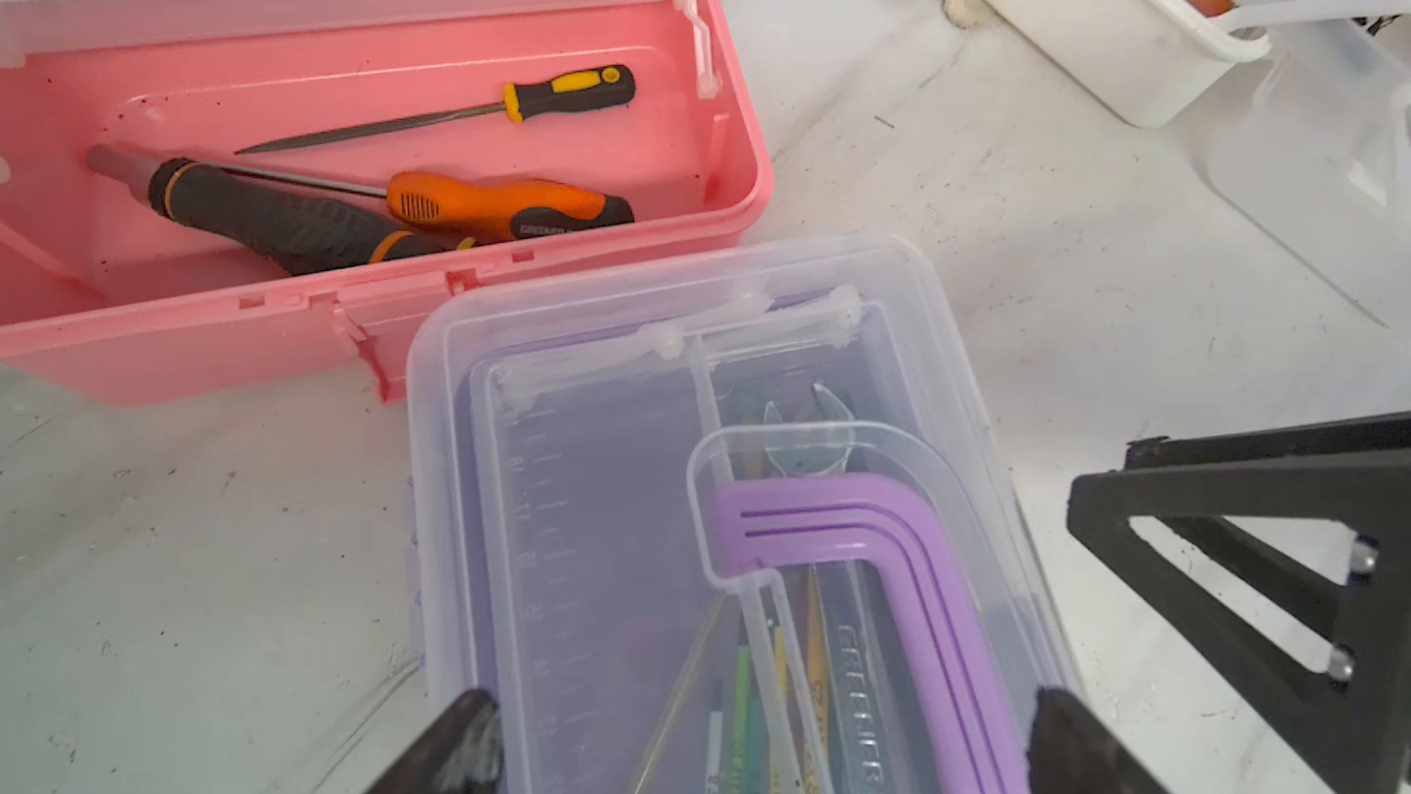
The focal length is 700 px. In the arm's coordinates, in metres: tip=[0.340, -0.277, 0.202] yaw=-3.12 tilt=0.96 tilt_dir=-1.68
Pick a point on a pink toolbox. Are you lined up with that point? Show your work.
Pink toolbox: pixel (195, 36)
Going straight down, the gripper lands at: (690, 723)
Gap right in the image ≈ -0.196 m
Gap up in the image ≈ 0.210 m
Image right, in the arm's axes = (cos(yaw), sin(yaw)) = (cos(-3.12), sin(-3.12)) = (-1.000, -0.022)
Image up, in the arm's axes = (-sin(yaw), cos(yaw)) = (0.022, -1.000)
Move = gap right * image right + gap up * image up = -0.196 * (-1.000, -0.022) + 0.210 * (0.022, -1.000) = (0.201, -0.206) m
New position = tip + move = (0.340, -0.277) + (0.201, -0.206) = (0.541, -0.483) m
Length of the move = sqrt(0.201^2 + (-0.206)^2) = 0.288 m
Lined up (within 0.02 m)? 0.288 >= 0.02, so no
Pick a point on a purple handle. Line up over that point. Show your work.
Purple handle: pixel (787, 522)
Going straight down, the gripper lands at: (690, 723)
Gap right in the image ≈ 0.012 m
Gap up in the image ≈ 0.040 m
Image right, in the arm's axes = (cos(yaw), sin(yaw)) = (cos(-3.12), sin(-3.12)) = (-1.000, -0.022)
Image up, in the arm's axes = (-sin(yaw), cos(yaw)) = (0.022, -1.000)
Move = gap right * image right + gap up * image up = 0.012 * (-1.000, -0.022) + 0.040 * (0.022, -1.000) = (-0.011, -0.040) m
New position = tip + move = (0.340, -0.277) + (-0.011, -0.040) = (0.329, -0.317) m
Length of the move = sqrt((-0.011)^2 + (-0.040)^2) = 0.041 m
Lined up before moving (within 0.02 m)? 0.041 >= 0.02, so no
